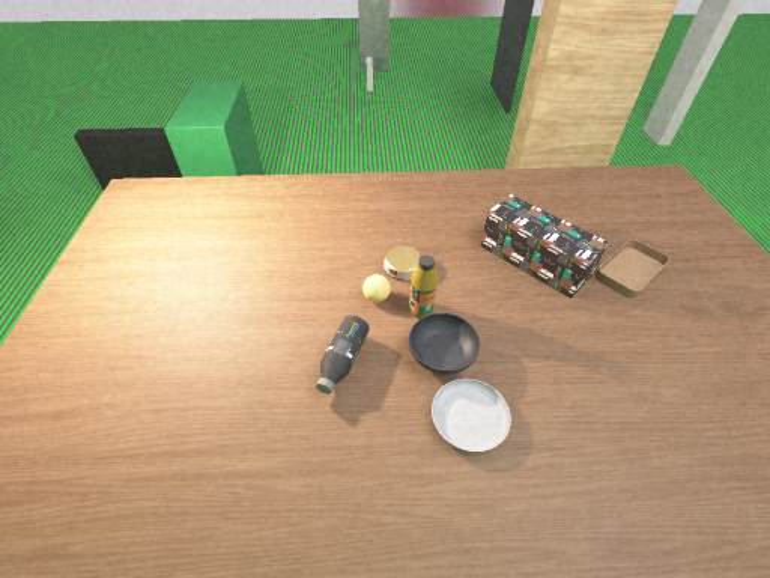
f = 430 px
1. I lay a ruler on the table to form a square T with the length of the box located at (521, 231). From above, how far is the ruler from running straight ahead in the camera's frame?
45 deg
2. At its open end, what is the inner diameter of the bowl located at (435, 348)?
128 mm
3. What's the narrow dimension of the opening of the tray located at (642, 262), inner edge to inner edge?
93 mm
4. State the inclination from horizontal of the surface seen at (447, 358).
0 deg
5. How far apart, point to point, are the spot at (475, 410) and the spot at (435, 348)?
142 mm
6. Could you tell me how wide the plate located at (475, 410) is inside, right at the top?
129 mm
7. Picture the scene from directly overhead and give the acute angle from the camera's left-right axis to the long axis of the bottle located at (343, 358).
70 deg
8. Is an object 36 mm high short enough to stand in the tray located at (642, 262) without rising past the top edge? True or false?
false
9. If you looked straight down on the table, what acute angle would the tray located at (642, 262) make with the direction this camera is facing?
48 deg
